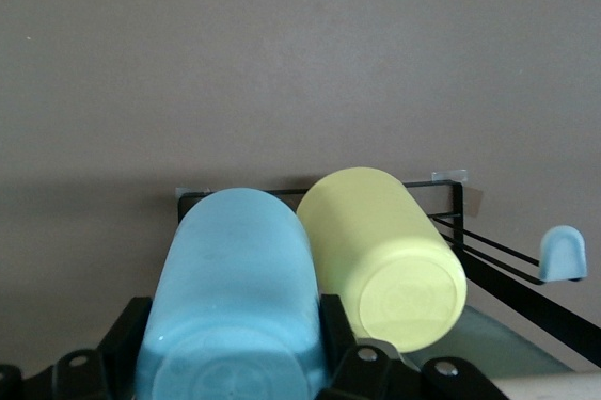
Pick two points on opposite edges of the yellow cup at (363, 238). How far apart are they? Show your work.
Real span ≈ 10.0 cm
Opposite edges: (320, 181), (438, 338)
Apparent span = √((438 − 320)² + (338 − 181)²) = 196 px
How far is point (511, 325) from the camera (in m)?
0.365
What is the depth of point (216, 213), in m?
0.180
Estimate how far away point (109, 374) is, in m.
0.116
